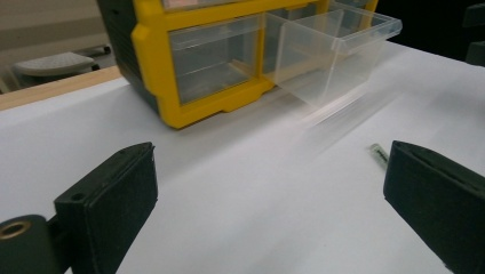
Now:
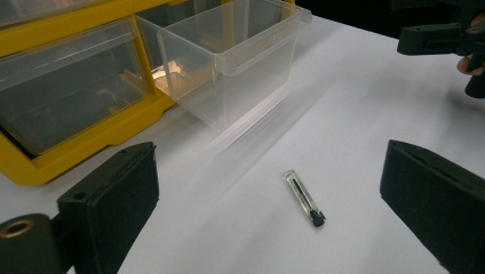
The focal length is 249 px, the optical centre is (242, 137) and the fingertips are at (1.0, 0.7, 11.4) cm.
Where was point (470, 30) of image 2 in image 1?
out of view
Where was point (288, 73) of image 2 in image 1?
[369, 75]
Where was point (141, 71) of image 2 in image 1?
[254, 58]
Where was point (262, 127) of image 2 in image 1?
[344, 114]
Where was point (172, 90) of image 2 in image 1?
[277, 74]
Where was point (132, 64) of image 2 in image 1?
[243, 54]
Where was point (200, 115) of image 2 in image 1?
[299, 96]
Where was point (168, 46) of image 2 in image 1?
[288, 36]
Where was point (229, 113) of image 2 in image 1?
[328, 93]
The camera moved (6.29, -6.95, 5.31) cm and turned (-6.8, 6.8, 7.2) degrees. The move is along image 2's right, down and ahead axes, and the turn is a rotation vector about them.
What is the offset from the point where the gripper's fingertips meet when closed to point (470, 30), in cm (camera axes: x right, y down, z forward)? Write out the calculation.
Same point in image 1: out of view, so can't triangulate
Estimated depth ≈ 19.6 cm
Right of the camera ≈ 18.1 cm
Down from the camera ≈ -8.5 cm
Offset = (right, down, depth) - fingertips = (18.1, -8.5, 19.6) - (1.0, 0.7, 11.4) = (17.1, -9.2, 8.2) cm
Between the fingers? no
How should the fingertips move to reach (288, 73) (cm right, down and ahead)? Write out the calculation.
Same point in image 1: (369, 75)
Lens distortion: small
Corrected for the turn = (369, 75) rotated by (6.8, -6.8, -7.2) degrees = (328, 33)
Shift in x = 328 - 288 = 40 px
Pixels from centre = 328 - 242 = 86 px
Depth = (focal length · move right - pixels from centre · move ahead) / shift = (249 · 6.29 - 86 · 5.31) / 40 = (1566.21 - 456.66) / 40 = 1109.55 / 40 = 27.7 cm
Right of the camera = (x - centre x) · depth / focal length = (288 - 242) · 27.7 / 249 = 5.1 cm
Down from the camera = (y - centre y) · depth / focal length = (73 - 137) · 27.7 / 249 = -7.1 cm
Offset = (right, down, depth) - fingertips = (5.1, -7.1, 27.7) - (1.0, 0.7, 11.4) = (4.1, -7.8, 16.3) cm
Between the fingers? no
